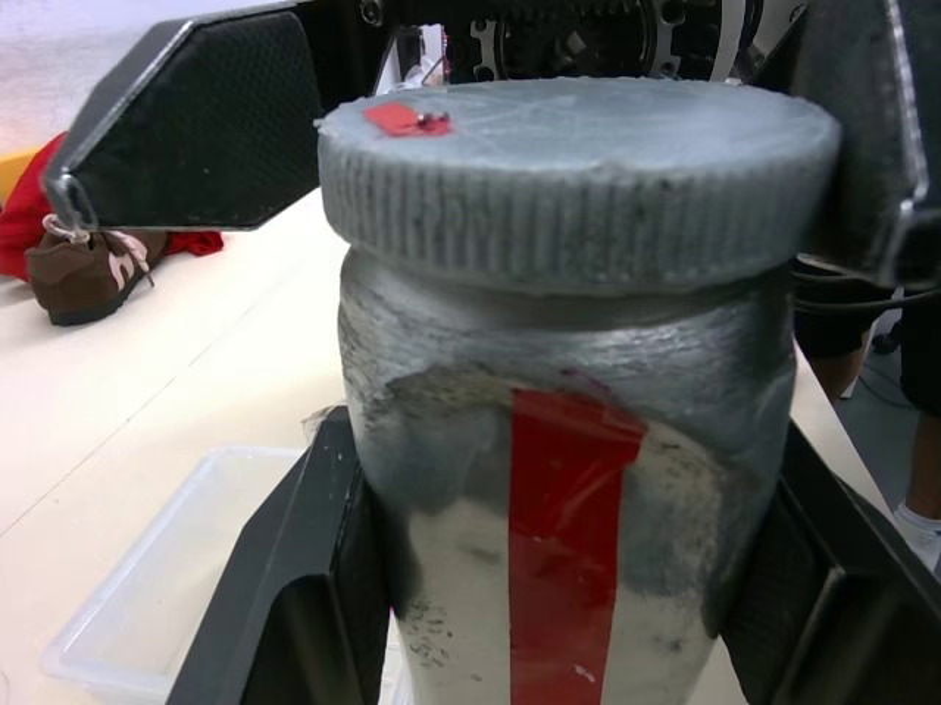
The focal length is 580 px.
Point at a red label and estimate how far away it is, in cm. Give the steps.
Location: (565, 485)
Edges: (510, 547), (617, 551)
Size in pixels = sqrt((617 - 510)^2 + (551 - 547)^2) = 107 px
Real size ≈ 1.1 cm
Depth = focal length * real size / size in pixels = 580 * 1.1 / 107 = 6.0 cm
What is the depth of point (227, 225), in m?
0.080
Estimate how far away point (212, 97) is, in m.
0.071
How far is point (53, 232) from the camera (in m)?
0.436
